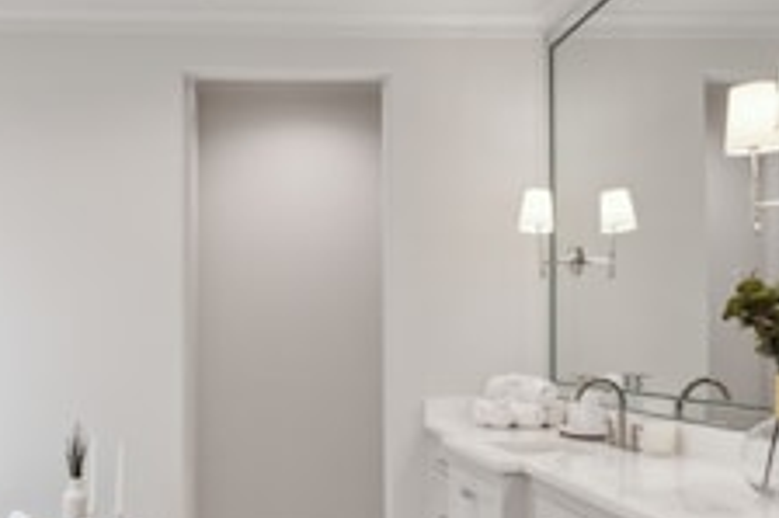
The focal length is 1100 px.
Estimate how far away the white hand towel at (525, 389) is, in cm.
405.9
